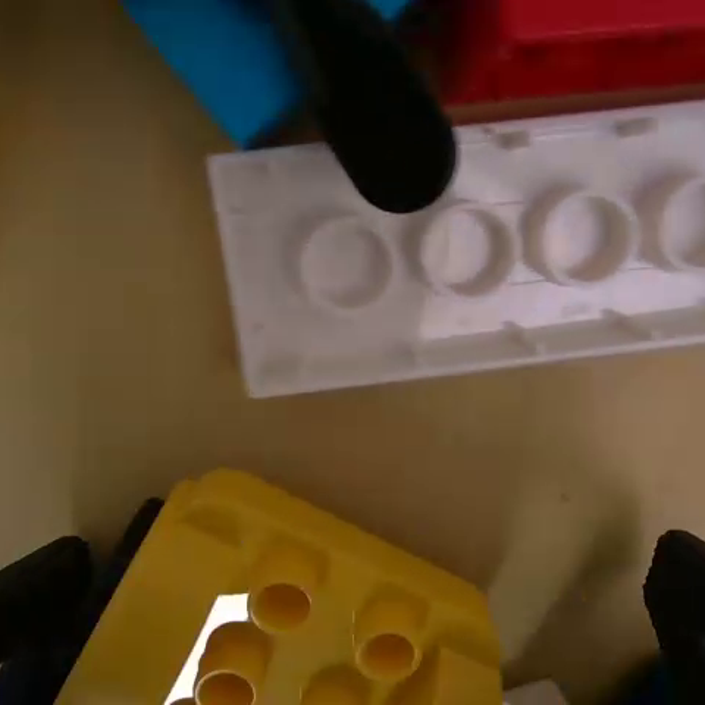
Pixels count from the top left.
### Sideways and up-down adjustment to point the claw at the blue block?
Left 1.7cm; up 7.6cm.

